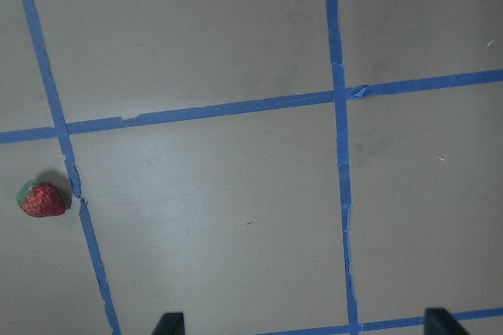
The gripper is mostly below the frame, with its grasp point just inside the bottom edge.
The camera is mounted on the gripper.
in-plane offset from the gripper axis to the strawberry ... left by 208 millimeters and up by 22 millimeters
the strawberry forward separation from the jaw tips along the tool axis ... 169 millimeters
